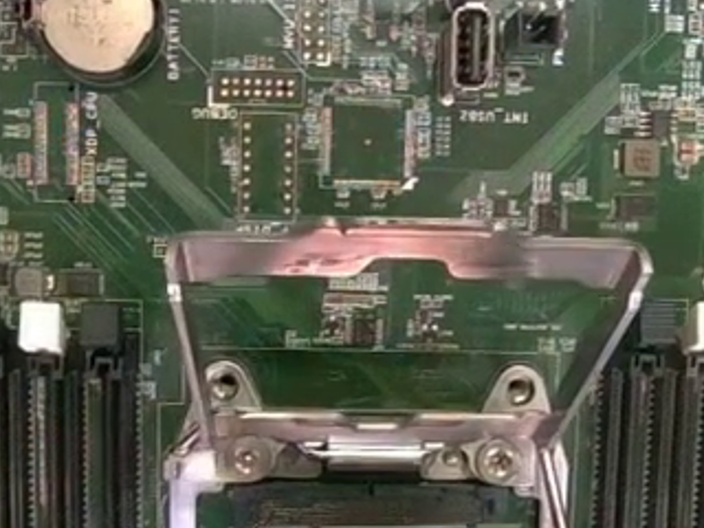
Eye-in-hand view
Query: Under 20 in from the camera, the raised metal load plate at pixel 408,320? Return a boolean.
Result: True
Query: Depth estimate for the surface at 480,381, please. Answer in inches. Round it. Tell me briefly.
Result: Roughly 7 in from the viewpoint.
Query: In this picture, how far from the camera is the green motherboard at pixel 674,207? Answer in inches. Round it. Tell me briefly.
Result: Looks like 7 in.
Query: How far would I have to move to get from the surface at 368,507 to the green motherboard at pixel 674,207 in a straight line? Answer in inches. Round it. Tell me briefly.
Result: About 3 in.
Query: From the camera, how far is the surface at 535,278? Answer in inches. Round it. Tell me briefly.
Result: Roughly 7 in.
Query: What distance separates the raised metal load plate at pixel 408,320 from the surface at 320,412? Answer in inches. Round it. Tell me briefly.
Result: Around 1 in, point to point.
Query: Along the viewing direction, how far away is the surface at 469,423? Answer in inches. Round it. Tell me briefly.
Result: Around 6 in.
